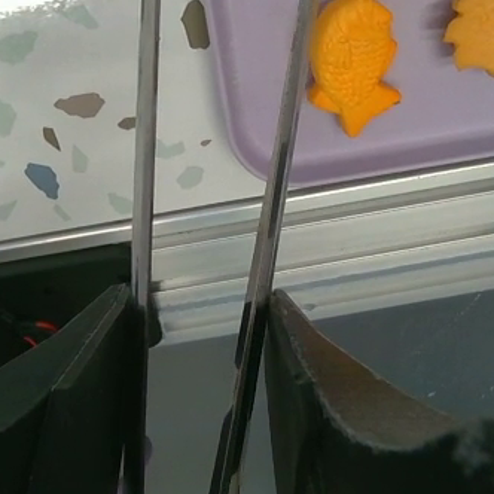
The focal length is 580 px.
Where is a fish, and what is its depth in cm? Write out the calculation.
Position in the image: (351, 60)
Edge pixels: (311, 63), (392, 63)
Apparent span = 392 − 311 = 81 px
True span ≈ 3.4 cm
Distance from the camera = focal length × true span ÷ apparent span = 580 × 3.4 ÷ 81 = 24.3 cm
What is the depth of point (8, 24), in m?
0.230
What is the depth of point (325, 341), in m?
0.104
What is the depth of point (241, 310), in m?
0.328
